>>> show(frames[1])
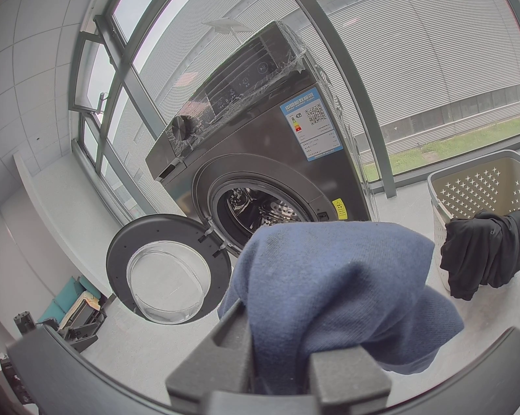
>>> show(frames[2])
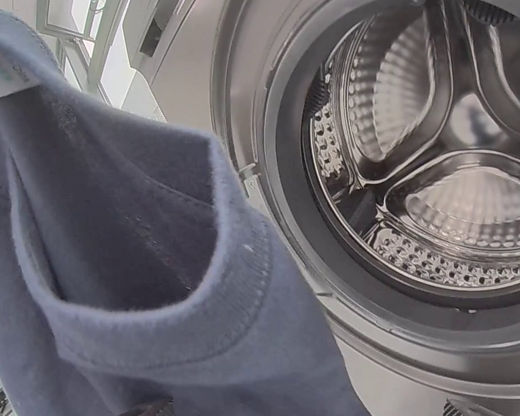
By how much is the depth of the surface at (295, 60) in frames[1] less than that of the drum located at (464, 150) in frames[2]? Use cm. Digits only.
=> 20.8
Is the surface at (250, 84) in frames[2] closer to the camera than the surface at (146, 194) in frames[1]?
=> yes
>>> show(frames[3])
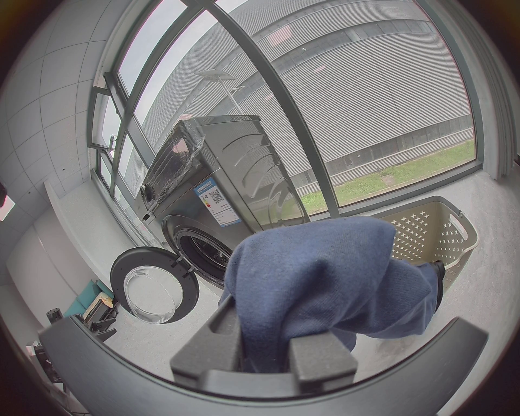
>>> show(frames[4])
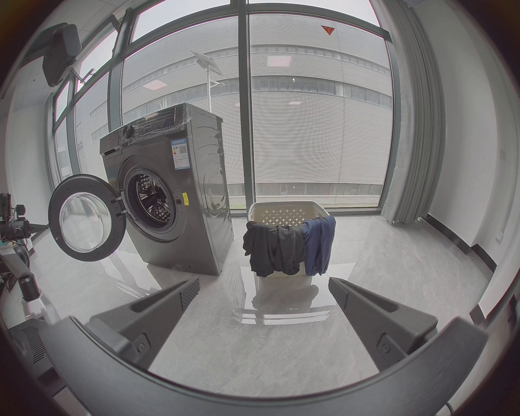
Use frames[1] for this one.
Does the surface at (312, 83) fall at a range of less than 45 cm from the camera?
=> yes
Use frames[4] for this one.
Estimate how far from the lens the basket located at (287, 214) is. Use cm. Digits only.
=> 81.6
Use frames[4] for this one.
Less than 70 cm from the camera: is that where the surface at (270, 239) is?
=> yes
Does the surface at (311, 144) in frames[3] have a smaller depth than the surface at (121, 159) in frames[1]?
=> yes
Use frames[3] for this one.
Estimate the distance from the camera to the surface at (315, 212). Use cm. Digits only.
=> 109.8
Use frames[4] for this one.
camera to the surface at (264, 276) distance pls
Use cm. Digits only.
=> 60.8
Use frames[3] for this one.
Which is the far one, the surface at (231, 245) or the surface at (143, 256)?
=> surface at (143, 256)
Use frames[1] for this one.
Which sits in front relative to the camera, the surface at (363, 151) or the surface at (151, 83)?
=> surface at (363, 151)
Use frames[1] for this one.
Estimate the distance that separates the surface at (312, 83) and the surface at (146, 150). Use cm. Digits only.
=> 211.3
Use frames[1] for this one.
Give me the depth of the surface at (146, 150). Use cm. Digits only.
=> 171.3
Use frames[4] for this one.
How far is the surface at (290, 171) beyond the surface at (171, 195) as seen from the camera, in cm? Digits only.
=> 70.9
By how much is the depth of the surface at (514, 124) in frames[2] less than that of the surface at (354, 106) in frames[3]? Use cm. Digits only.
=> 31.4
